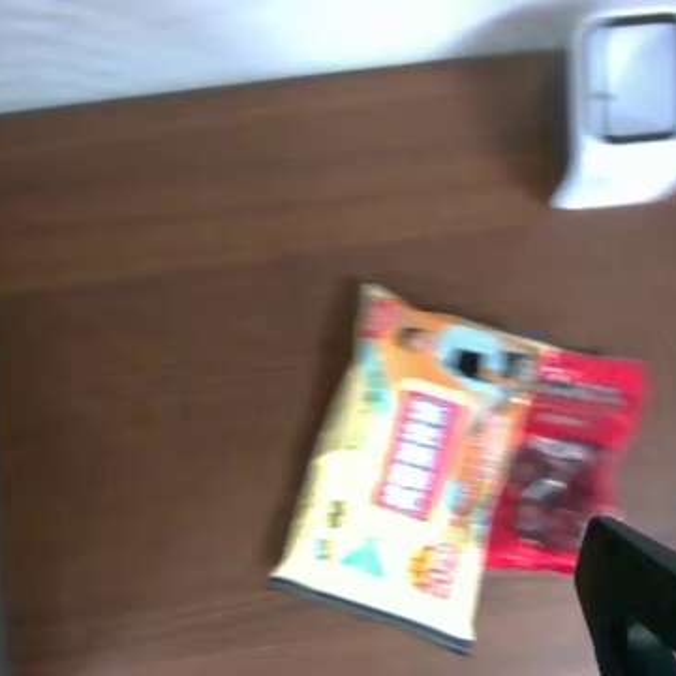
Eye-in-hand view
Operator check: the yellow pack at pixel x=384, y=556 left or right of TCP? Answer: The yellow pack is positioned to the gripper's right.
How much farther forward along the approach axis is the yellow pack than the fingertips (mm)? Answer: In the pointing direction, the distance still to close between the jaws and the yellow pack is 233 mm.
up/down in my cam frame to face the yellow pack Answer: To face the yellow pack head-on, the arm should shift in its camera frame down.
